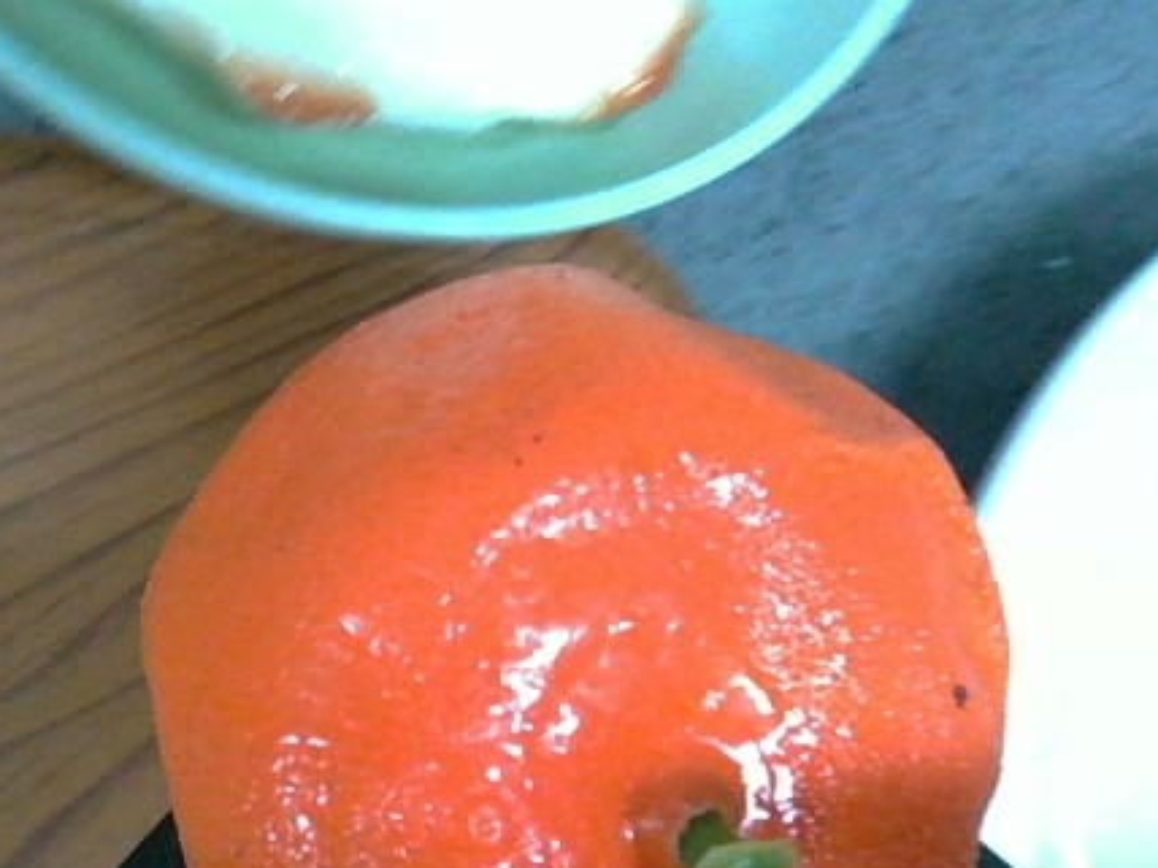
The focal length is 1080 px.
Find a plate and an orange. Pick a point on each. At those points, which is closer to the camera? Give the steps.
Plate: pixel (1145, 493), depth ≈ 17.7 cm
Orange: pixel (569, 580), depth ≈ 6.7 cm
Depths: 6.7 < 17.7
Closer to the camera: orange
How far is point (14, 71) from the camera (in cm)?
8.7
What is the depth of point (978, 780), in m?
0.072
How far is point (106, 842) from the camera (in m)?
0.135
